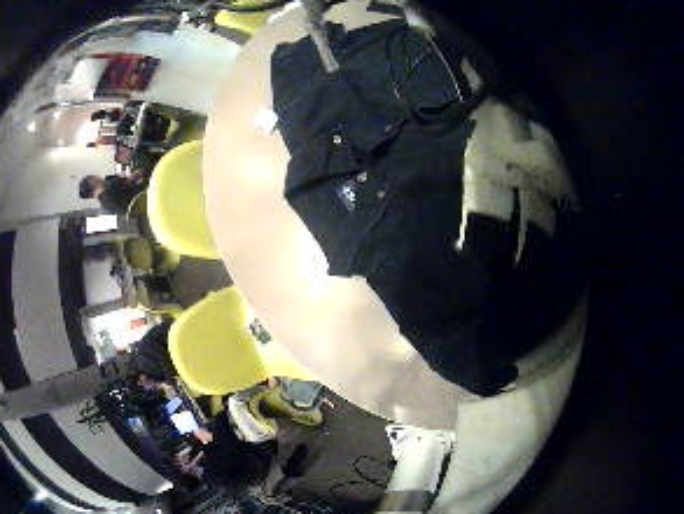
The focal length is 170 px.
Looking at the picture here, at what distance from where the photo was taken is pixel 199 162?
390mm

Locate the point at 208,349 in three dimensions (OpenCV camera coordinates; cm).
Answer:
(-53.3, 39.0, 51.7)

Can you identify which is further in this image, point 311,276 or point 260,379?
point 260,379

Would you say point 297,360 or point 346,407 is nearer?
point 297,360

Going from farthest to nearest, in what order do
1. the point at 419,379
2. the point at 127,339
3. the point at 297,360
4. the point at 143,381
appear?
the point at 127,339 → the point at 143,381 → the point at 297,360 → the point at 419,379

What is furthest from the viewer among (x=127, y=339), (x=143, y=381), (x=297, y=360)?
(x=127, y=339)

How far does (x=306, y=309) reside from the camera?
233mm

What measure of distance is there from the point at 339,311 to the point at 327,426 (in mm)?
1676

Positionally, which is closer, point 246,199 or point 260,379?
point 246,199

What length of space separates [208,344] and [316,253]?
699 mm

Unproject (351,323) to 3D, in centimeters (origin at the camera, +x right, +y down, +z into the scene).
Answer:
(1.5, 8.1, 21.3)

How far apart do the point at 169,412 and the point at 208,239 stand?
5.735 ft

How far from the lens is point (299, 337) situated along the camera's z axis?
24.0 centimetres

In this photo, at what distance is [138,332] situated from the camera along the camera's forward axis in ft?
10.281

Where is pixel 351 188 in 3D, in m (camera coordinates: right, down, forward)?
(0.012, -0.068, 0.176)

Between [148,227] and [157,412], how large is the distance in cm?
378.0

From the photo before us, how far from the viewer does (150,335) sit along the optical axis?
29.06 inches

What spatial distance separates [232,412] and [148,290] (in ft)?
9.040

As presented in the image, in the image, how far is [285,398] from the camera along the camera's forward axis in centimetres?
109.7

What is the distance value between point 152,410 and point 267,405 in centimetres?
320.5

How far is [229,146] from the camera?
25.9 centimetres

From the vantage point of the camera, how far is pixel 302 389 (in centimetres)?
101.9

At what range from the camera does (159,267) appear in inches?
61.34
